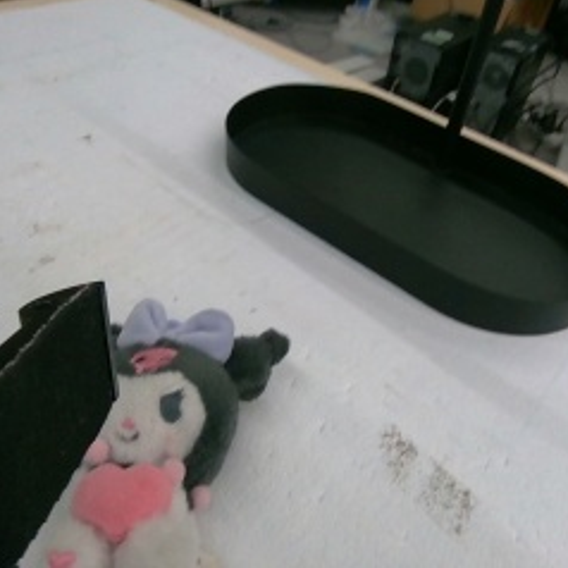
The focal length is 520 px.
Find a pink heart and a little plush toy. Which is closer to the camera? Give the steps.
Pink heart: at (122, 495), depth ≈ 16.4 cm
Little plush toy: at (192, 371), depth ≈ 19.7 cm
Comparison: 16.4 < 19.7
Closer to the camera: pink heart
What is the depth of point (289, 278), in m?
0.32
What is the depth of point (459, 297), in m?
0.29
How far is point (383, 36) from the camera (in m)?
2.45
